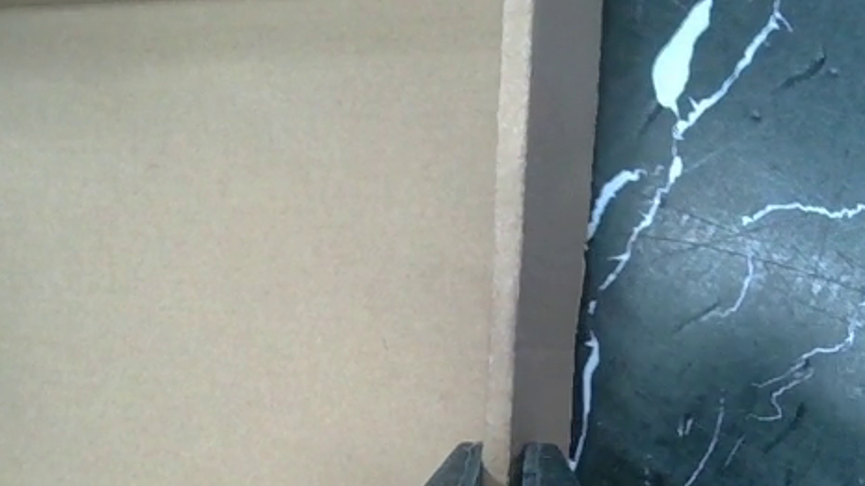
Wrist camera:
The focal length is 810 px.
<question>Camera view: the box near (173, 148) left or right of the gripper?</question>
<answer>left</answer>
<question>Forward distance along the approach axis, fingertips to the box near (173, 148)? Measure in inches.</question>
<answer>about 4.0 inches</answer>
